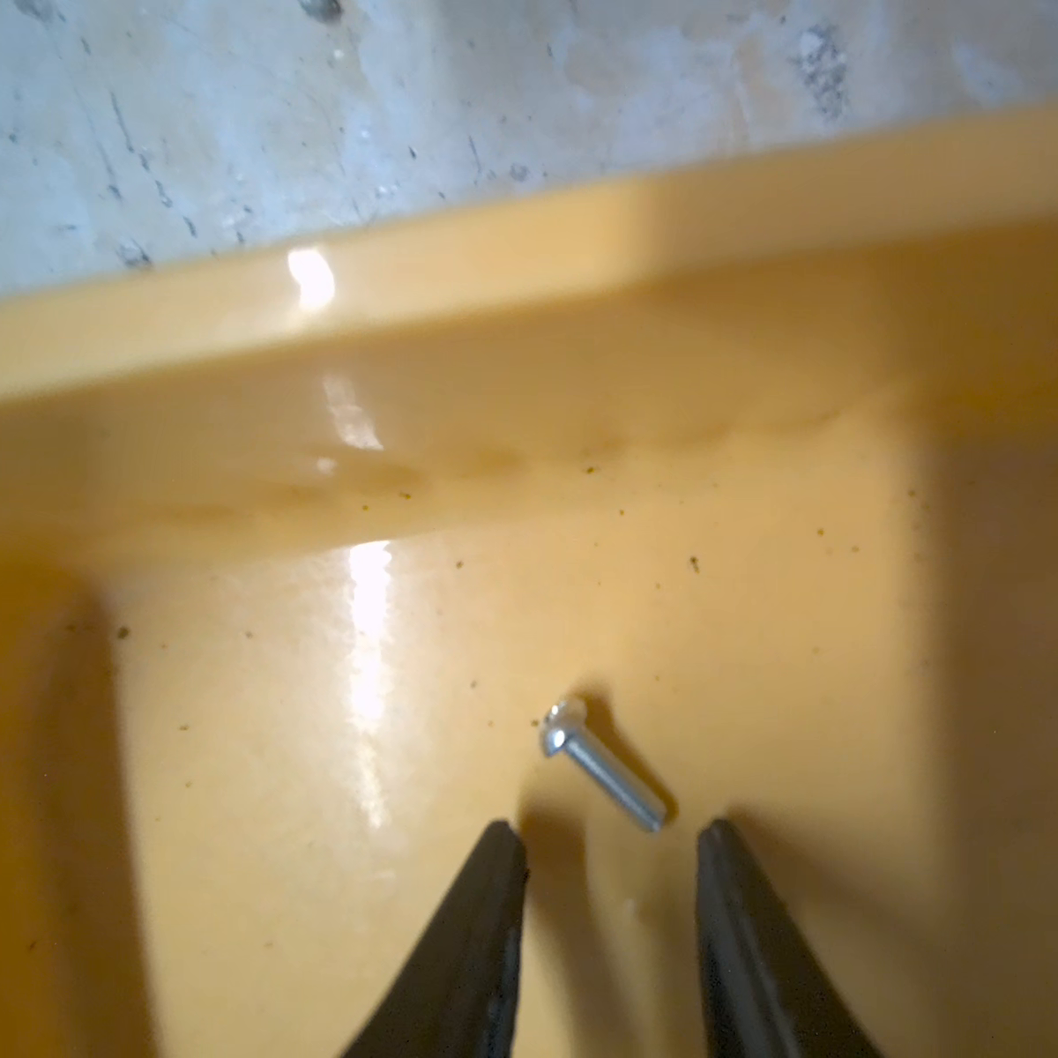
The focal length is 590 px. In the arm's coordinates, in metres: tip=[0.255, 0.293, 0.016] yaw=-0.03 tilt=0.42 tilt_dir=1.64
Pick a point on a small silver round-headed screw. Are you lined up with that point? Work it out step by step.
Small silver round-headed screw: pixel (604, 775)
Going straight down, the gripper lands at: (579, 846)
Gap right in the picture ≈ 0.005 m
Gap up in the picture ≈ 0.013 m
Picture right, in the arm's axes = (cos(yaw), sin(yaw)) = (cos(-0.03), sin(-0.03)) = (1.000, -0.030)
Picture up, in the arm's axes = (-sin(yaw), cos(yaw)) = (0.030, 1.000)
Move = gap right × picture right + gap up × picture up = 0.005 × (1.000, -0.030) + 0.013 × (0.030, 1.000) = (0.005, 0.013) m
New position = tip + move = (0.255, 0.293) + (0.005, 0.013) = (0.260, 0.306) m
Length of the move = √(0.005² + 0.013²) = 0.014 m
Lined up (within 0.02 m)? 0.014 < 0.02, so yes
